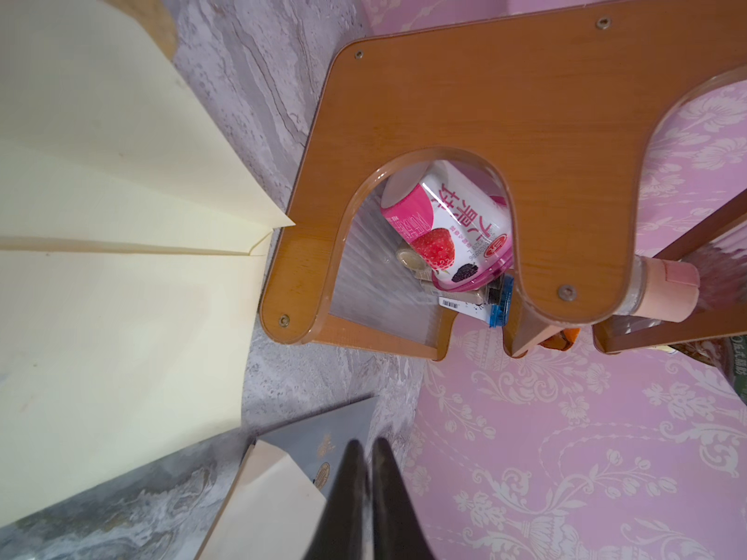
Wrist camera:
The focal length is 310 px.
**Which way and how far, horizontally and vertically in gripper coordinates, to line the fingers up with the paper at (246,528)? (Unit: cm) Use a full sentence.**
In the end effector's frame, pointing the fingers straight at the paper at (246,528) calls for a shift of 7.9 cm to the left and 14.1 cm down.

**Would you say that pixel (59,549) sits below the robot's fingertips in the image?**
Yes.

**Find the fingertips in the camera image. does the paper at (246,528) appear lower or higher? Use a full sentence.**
In the camera image, the paper at (246,528) appears lower than the fingertips.

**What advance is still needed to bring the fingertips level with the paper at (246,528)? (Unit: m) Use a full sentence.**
The paper at (246,528) lies ahead of the gripper tips, along the gripper axis, by 0.050 m.

